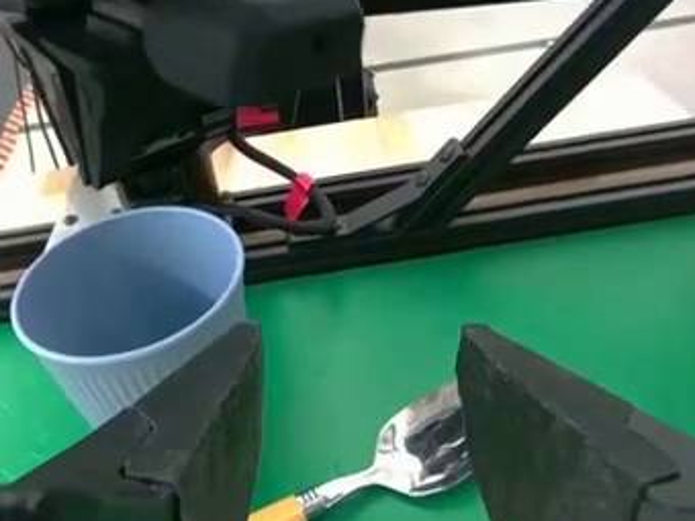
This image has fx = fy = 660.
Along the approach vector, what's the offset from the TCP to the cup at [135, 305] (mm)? Approx. 147 millimeters.
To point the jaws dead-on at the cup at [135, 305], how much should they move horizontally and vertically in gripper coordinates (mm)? Shift 78 millimeters to the left and 64 millimeters down.
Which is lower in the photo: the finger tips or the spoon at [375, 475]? The spoon at [375, 475] is lower in the photo.
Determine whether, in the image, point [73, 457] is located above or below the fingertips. Point [73, 457] appears below the fingertips in the image.
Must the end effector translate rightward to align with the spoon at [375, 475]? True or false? true
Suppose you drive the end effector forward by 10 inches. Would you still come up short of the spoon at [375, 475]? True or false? false
